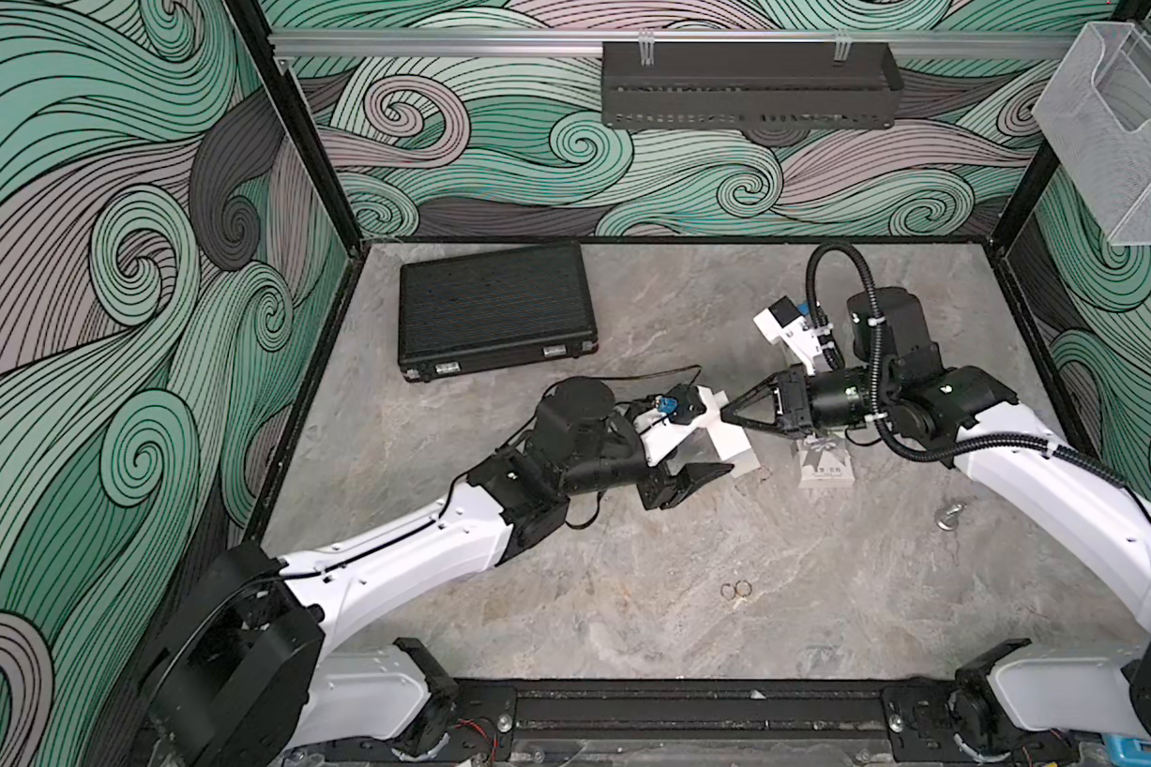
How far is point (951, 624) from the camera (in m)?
0.819
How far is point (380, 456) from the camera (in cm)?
96.7
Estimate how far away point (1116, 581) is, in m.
0.464
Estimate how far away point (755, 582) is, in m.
0.852
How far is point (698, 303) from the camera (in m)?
1.149
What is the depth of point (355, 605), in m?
0.459
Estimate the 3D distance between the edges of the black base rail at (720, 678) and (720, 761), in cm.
7.9
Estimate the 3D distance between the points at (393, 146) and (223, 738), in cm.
90.4
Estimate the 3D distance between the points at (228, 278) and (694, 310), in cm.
68.3
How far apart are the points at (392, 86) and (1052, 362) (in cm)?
114.9
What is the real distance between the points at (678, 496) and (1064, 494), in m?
0.343
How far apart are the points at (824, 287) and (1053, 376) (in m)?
0.391
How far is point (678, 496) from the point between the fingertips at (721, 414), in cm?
9.9
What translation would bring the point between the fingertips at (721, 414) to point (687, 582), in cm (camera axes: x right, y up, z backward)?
-3.1, -23.0, -11.5
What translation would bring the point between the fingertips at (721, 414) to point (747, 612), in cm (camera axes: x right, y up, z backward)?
4.1, -25.7, -9.2
